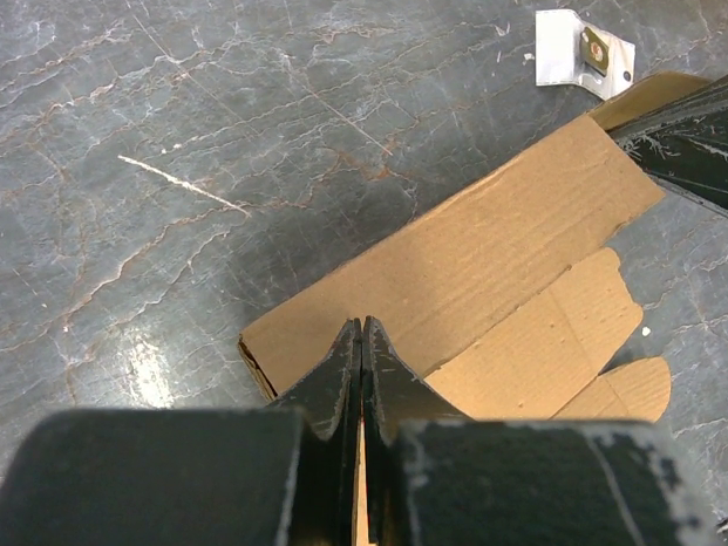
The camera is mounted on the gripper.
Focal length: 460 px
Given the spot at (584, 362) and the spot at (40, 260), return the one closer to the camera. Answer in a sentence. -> Comparing the spot at (584, 362) with the spot at (40, 260), the nearer to the camera is the spot at (40, 260).
